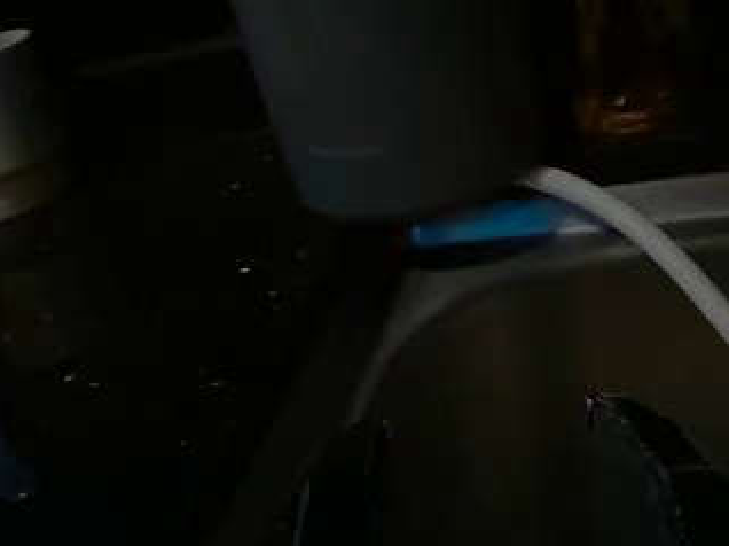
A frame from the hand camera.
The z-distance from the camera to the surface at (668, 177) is 14.8 in.
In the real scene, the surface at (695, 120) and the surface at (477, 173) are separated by 4.0 in, point to point.
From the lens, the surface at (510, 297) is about 14.7 in away.
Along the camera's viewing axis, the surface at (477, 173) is 14.6 in out.
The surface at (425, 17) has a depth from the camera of 13.4 in.
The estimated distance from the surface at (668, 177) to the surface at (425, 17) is 4.8 in.
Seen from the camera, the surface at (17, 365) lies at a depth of 13.4 in.
